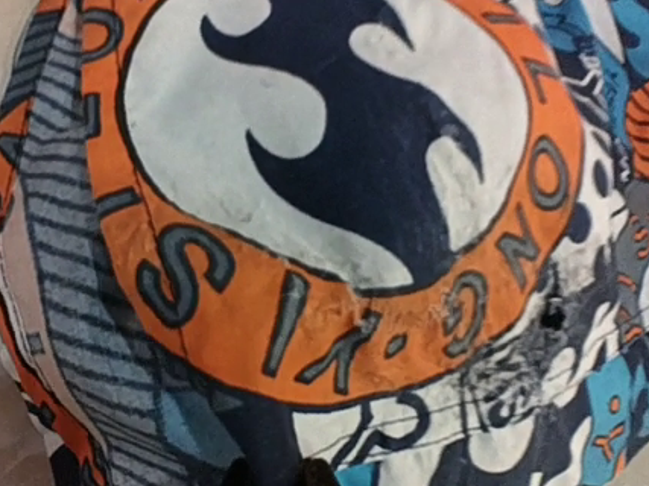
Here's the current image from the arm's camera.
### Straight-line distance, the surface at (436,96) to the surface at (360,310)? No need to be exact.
0.06 meters

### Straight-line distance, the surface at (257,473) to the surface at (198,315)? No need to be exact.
0.04 meters

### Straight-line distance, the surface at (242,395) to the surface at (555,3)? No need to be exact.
0.22 meters

